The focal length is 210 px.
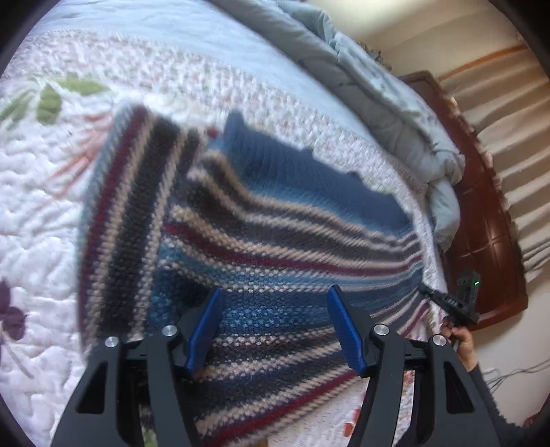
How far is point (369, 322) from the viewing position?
0.267 feet

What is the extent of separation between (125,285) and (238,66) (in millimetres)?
391

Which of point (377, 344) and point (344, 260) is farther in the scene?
point (344, 260)

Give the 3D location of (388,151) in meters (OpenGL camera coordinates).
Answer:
(0.413, 0.296, -0.639)

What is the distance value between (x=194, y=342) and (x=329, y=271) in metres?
0.139

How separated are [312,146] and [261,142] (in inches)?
6.32

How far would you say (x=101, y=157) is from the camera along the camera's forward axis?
85 millimetres

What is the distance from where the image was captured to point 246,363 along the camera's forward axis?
0.341 feet

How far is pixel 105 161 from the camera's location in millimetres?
85

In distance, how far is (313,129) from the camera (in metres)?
0.348

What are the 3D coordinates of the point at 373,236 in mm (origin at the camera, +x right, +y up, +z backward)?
(133, -4, -261)

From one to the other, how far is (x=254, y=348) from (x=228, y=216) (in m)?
0.086

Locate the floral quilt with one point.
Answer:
[41,206]

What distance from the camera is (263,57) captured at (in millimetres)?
385

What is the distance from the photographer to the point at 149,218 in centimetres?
10.1

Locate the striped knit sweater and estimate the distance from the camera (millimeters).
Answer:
(275,241), 159 millimeters

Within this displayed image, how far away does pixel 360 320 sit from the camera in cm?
8.3

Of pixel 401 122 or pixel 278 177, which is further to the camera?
pixel 401 122
